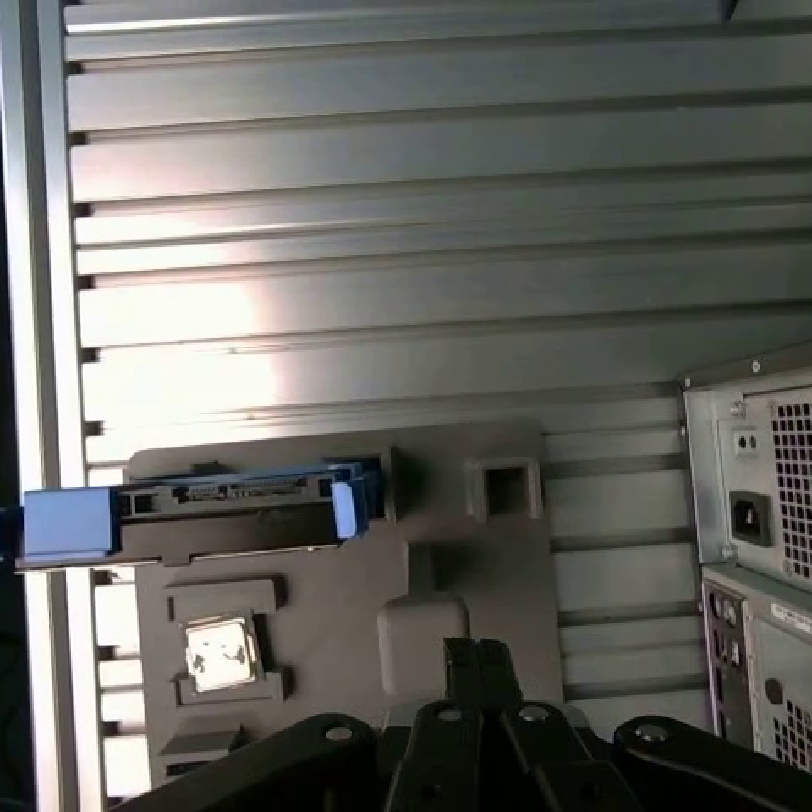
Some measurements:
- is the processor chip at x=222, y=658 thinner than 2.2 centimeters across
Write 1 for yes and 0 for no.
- 0
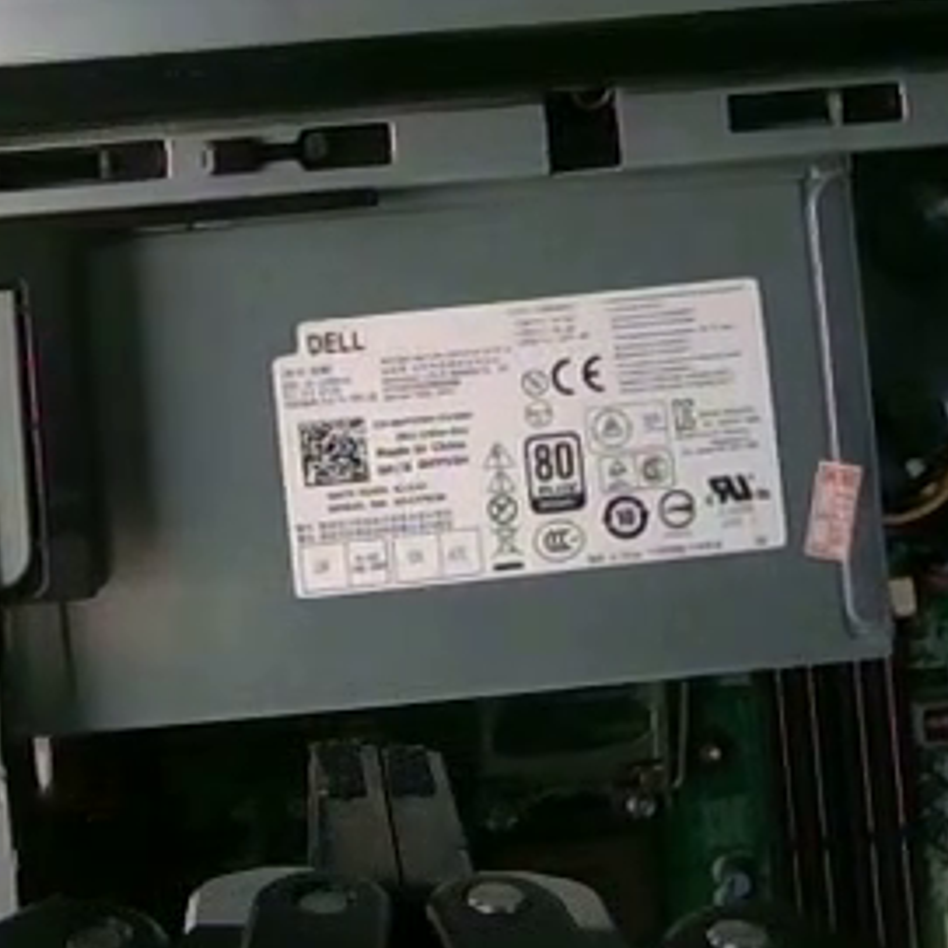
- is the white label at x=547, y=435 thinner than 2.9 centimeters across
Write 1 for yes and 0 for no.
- 0
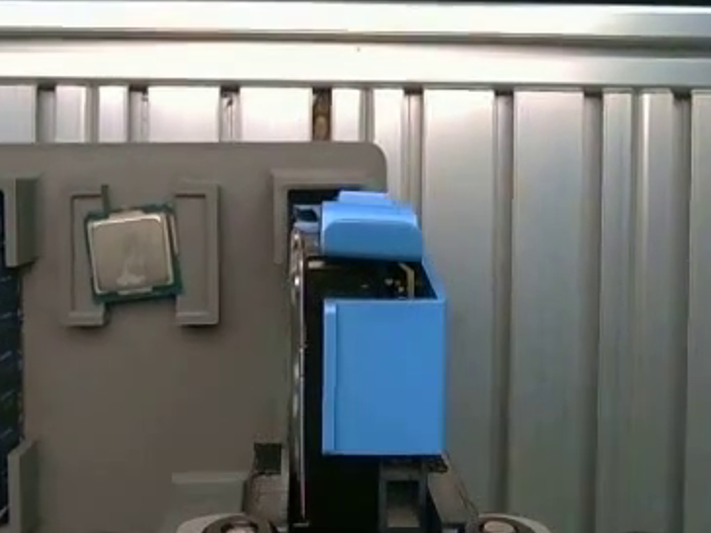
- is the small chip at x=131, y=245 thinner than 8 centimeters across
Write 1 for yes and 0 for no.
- 1
